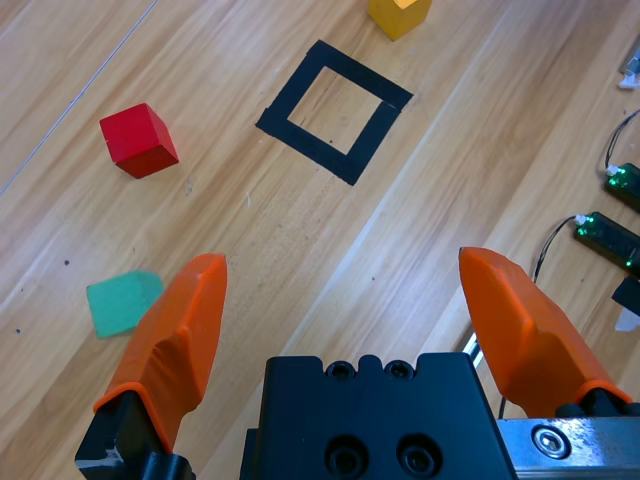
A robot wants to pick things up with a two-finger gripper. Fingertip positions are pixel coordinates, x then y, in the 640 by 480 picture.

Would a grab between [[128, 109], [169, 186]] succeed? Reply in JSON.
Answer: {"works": true}

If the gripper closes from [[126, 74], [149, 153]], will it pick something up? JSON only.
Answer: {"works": false, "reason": "finger_hits_object"}

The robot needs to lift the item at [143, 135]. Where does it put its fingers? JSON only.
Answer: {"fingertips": [[98, 157], [193, 131]]}

